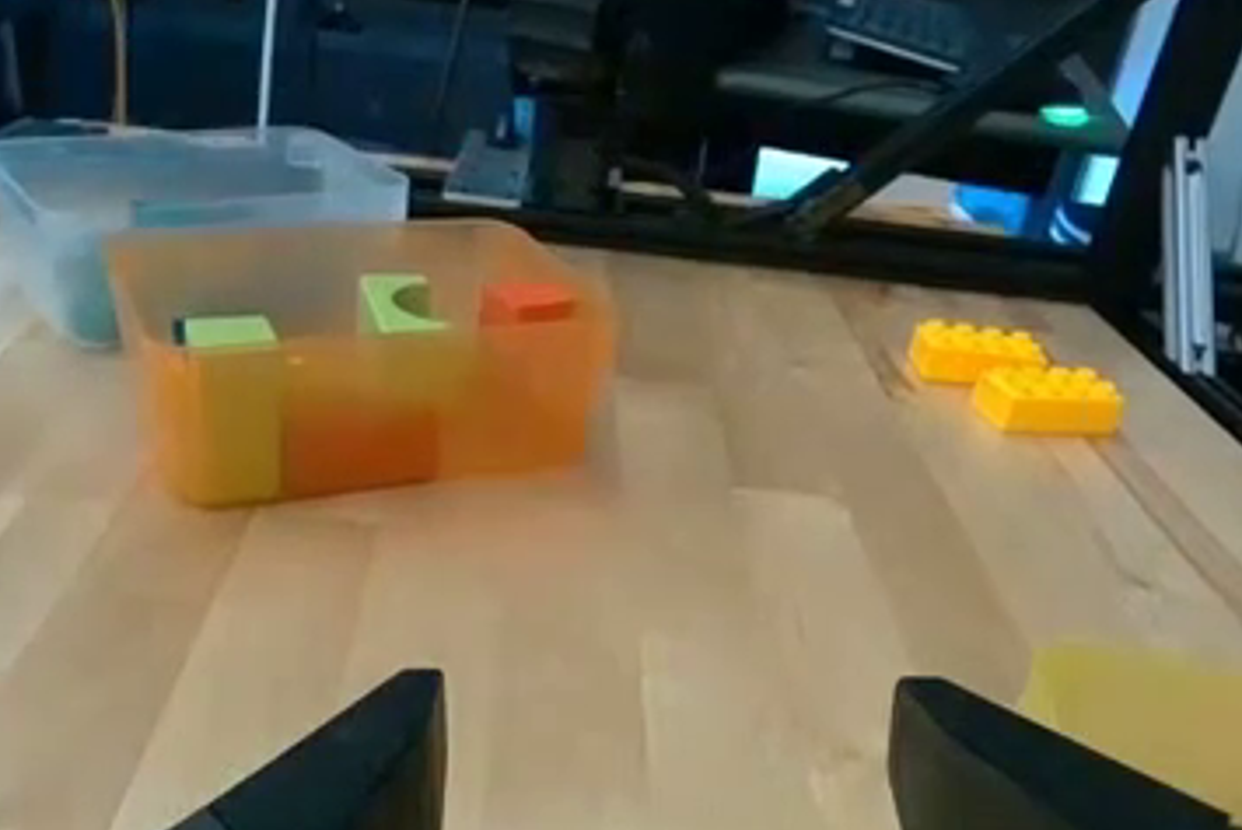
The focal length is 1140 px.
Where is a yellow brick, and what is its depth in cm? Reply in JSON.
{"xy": [1037, 400], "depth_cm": 55.4}
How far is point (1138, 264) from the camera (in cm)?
73.3
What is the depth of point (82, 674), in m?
0.338
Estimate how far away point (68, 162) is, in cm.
59.1
